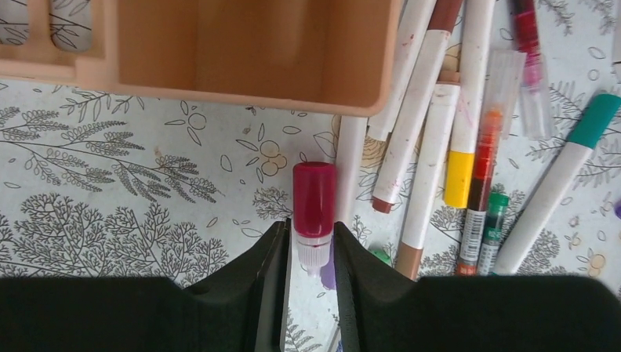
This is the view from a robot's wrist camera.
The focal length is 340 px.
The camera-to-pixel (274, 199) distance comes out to 17.5 cm.
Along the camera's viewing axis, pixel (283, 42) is 15.9 cm out.
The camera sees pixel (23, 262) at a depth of 16.6 cm.
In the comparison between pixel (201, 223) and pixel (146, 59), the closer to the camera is pixel (146, 59).
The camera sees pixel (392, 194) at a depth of 16.9 cm.
